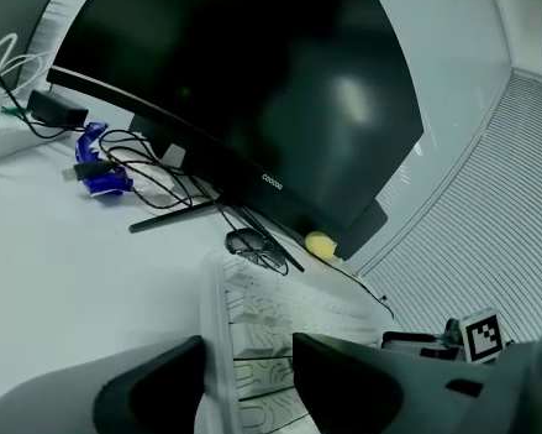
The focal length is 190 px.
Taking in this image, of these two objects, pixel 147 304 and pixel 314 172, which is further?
pixel 314 172

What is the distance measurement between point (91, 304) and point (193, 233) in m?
0.15

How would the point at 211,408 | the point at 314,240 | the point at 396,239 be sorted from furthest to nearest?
the point at 396,239 > the point at 314,240 > the point at 211,408

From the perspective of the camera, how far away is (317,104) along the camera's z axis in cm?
25.2

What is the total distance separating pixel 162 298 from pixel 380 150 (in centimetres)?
45.5

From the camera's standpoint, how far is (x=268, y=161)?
0.27 meters

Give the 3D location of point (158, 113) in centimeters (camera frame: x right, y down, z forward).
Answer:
(-11.6, -11.5, 16.9)

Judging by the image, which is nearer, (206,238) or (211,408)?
(211,408)

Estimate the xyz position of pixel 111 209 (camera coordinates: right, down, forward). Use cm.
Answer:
(-17.2, -1.4, 16.3)

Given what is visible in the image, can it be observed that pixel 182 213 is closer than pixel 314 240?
Yes

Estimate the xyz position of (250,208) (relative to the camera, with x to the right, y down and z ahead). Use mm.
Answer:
(-49, -21, 437)

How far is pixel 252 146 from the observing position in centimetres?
24.4

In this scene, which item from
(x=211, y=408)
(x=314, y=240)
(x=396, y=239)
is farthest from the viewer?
(x=396, y=239)

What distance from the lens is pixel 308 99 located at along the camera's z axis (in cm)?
24.2

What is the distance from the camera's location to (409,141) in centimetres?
39.7

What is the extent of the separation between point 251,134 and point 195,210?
0.443 ft

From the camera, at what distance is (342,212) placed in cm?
42.3

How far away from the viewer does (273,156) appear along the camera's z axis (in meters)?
0.27

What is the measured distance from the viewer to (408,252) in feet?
2.49

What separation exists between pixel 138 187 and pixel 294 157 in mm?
223

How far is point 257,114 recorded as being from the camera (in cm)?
22.3

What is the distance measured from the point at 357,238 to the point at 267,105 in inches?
22.44

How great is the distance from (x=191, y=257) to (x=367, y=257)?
853 millimetres
